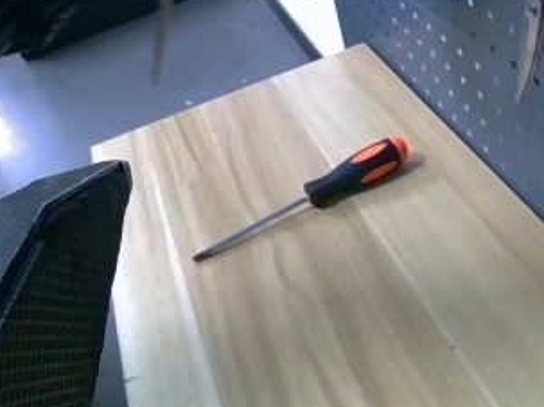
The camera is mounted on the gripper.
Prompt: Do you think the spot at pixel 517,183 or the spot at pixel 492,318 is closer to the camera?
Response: the spot at pixel 492,318

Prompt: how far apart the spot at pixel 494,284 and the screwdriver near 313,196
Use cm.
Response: 15.0 cm

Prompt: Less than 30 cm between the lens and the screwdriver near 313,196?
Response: no

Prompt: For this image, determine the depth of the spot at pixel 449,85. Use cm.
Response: 54.1 cm

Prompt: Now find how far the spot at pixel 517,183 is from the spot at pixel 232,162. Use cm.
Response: 24.1 cm

